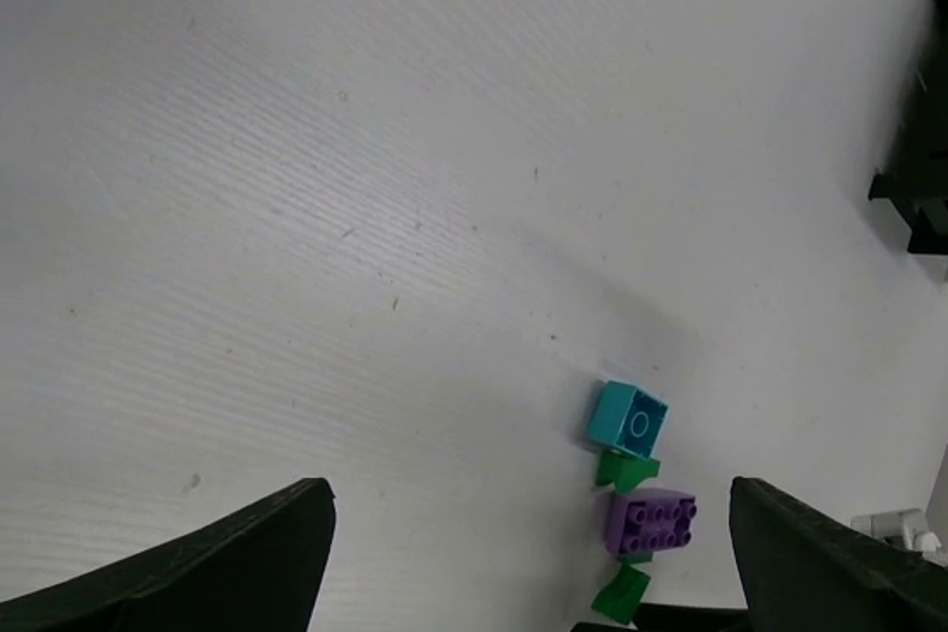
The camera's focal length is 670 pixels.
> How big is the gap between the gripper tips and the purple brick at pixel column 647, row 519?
9 in
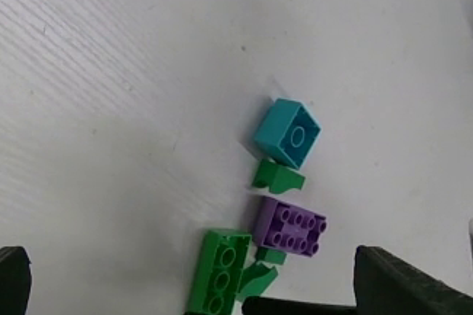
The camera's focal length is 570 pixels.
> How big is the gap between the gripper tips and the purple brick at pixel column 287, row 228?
9 in
